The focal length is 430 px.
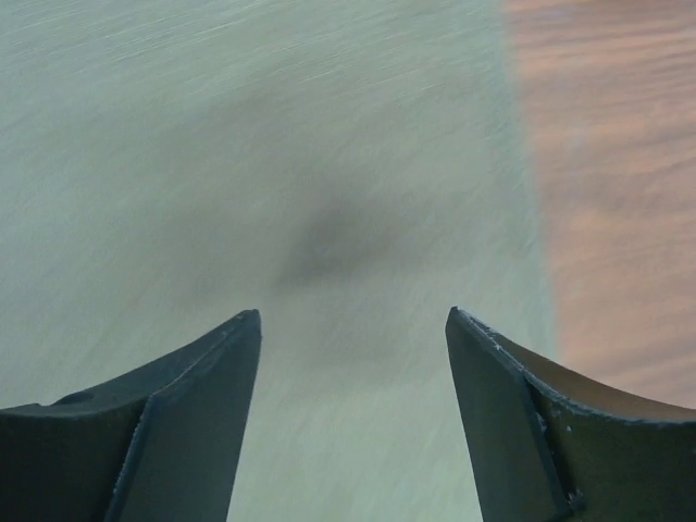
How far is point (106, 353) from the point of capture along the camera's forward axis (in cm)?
20.2

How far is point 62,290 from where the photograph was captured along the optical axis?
0.190 meters

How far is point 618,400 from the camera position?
0.070 metres

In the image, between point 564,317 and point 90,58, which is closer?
point 90,58

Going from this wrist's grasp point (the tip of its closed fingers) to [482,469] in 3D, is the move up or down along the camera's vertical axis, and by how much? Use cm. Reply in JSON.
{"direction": "down", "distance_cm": 3.4}

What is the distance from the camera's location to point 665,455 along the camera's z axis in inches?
1.92

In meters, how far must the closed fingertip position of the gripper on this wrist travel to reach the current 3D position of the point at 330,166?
0.081

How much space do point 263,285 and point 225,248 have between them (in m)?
0.025

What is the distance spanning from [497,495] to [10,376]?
217mm

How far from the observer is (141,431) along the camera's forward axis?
68 mm

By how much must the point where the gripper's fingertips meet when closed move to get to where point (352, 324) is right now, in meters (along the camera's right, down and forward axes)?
(-0.001, 0.012, 0.073)

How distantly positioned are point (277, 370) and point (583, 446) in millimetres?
179

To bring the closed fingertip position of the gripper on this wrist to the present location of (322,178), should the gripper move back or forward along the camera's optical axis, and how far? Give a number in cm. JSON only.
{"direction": "forward", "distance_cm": 4.9}

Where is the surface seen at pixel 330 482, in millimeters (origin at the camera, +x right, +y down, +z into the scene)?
(-16, 126, 249)

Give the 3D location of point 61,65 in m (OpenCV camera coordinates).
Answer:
(-0.116, -0.079, 0.166)

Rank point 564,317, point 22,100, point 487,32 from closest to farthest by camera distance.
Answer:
point 22,100, point 487,32, point 564,317

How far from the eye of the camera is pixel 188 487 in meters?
0.087

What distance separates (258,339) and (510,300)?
0.150 metres

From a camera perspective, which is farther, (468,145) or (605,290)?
(605,290)

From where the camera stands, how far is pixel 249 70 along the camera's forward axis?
179 mm

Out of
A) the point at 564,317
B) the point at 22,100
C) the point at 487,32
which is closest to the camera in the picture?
the point at 22,100

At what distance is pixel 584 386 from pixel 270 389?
174 mm

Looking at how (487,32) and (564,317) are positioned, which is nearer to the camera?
(487,32)

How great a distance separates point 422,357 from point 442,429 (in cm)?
5.2

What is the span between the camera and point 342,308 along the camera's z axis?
0.219 metres

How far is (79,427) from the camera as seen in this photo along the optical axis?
2.08 inches

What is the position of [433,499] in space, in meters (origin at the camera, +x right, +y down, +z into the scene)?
(0.049, 0.147, 0.269)
